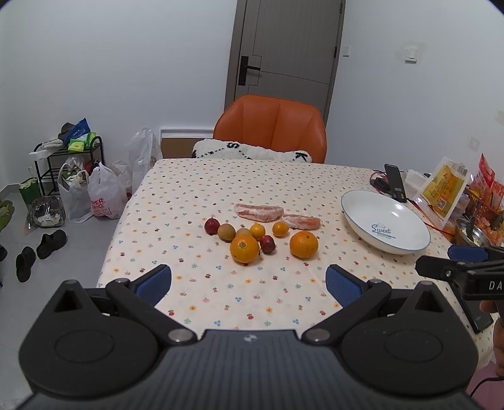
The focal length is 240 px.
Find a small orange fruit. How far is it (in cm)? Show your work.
Location: (303, 244)
Endpoints: (289, 244), (318, 244)
Span in pixels = 318 − 289 = 29 px
Physical span ≈ 4.3 cm
Depth = focal length × physical span ÷ span in pixels = 240 × 4.3 ÷ 29 = 35.6 cm
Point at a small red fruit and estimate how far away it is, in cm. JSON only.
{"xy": [212, 225], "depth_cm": 35.7}
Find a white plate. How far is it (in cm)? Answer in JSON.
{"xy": [380, 219], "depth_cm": 45.0}
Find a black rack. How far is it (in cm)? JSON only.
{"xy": [51, 174], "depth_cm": 149.6}
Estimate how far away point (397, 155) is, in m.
1.132
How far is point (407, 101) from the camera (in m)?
0.987
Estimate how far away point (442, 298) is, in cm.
6.7
